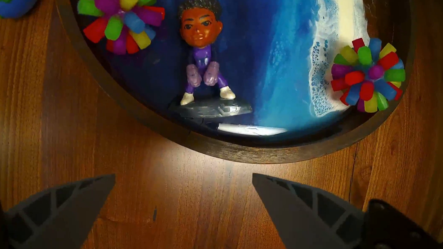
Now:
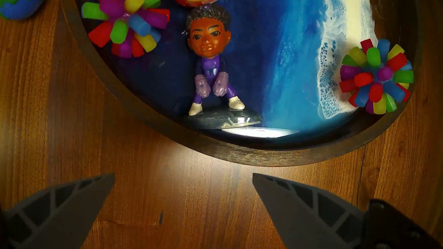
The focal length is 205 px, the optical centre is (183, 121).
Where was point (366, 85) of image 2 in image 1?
[357, 83]
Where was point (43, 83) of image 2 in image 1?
[38, 80]
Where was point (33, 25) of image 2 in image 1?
[28, 23]
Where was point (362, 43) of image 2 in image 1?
[354, 42]
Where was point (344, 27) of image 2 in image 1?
[337, 26]
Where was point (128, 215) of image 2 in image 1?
[122, 212]
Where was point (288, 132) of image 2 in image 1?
[279, 130]
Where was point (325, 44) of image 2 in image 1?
[317, 43]
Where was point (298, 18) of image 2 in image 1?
[290, 18]
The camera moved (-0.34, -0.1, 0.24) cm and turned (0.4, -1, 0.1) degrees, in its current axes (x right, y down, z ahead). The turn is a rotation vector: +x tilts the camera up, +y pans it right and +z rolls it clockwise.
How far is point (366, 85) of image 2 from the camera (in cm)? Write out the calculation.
Same point in image 1: (357, 83)
Lens distortion: too large to triangulate
Depth by eye ≈ 16.0 cm
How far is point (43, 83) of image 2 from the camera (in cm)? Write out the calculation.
Same point in image 1: (38, 80)
Lens distortion: too large to triangulate
Depth by eye ≈ 22.0 cm
